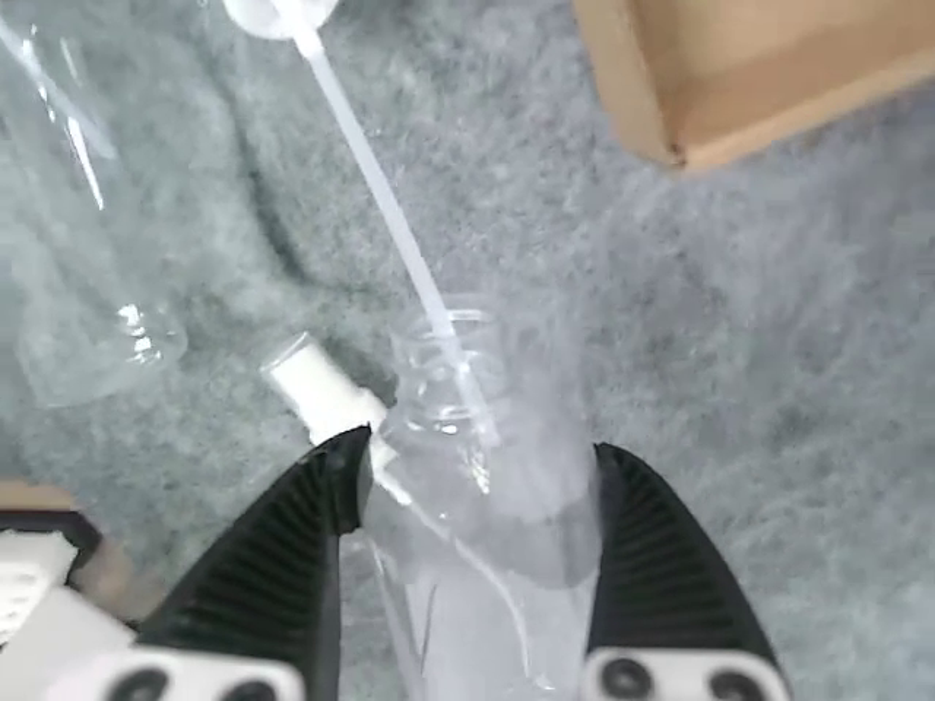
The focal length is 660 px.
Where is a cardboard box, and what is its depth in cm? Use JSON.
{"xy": [706, 81], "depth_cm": 16.4}
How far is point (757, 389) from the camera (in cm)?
20.7
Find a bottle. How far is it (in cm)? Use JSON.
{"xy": [482, 532], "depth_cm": 12.4}
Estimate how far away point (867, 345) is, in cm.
20.1
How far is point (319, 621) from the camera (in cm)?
8.9
